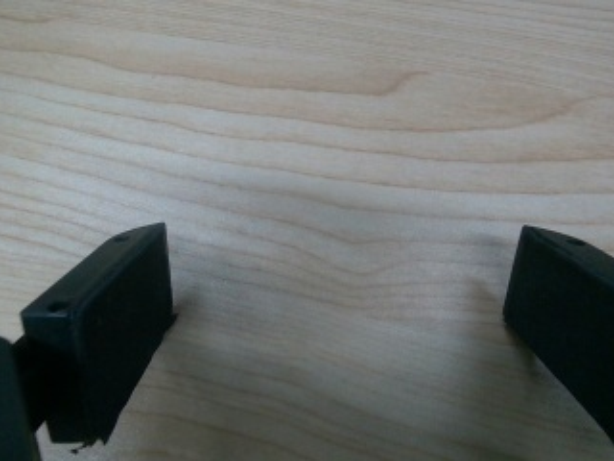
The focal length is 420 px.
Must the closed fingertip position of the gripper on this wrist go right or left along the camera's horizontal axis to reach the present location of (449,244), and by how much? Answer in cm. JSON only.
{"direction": "right", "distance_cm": 3.2}

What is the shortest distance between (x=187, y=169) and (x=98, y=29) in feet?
0.241

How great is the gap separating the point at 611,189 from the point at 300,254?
9.1 centimetres

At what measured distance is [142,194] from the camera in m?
0.116

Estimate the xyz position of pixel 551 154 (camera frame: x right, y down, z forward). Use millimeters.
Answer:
(72, -23, 125)

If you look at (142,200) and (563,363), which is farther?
(142,200)

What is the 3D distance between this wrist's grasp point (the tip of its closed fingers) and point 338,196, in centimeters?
1.7

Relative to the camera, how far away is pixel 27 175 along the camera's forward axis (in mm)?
118

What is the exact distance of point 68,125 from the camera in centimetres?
12.7

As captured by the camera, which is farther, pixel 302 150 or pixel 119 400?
pixel 302 150

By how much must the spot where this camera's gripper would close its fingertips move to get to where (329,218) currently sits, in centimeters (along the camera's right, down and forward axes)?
(0.0, -1.0, 0.1)

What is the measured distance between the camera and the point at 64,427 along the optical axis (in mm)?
62

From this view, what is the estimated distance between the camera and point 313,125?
12.8 centimetres

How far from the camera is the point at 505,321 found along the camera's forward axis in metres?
0.102

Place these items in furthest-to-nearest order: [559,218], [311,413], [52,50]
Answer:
[52,50], [559,218], [311,413]

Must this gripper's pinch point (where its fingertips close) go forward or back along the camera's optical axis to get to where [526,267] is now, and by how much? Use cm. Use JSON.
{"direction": "back", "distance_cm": 2.8}

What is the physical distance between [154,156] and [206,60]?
0.042 meters

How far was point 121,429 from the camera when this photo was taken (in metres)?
0.089

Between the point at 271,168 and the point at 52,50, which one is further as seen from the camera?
the point at 52,50

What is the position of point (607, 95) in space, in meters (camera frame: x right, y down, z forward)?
(0.097, -0.044, 0.136)

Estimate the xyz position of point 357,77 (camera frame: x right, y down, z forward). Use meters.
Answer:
(0.017, -0.050, 0.138)

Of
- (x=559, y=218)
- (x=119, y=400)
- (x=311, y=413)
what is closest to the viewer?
(x=119, y=400)

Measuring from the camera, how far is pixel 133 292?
0.237 feet

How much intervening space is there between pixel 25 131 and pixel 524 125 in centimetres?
15.4

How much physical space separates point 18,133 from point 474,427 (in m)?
0.149

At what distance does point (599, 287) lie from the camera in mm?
68
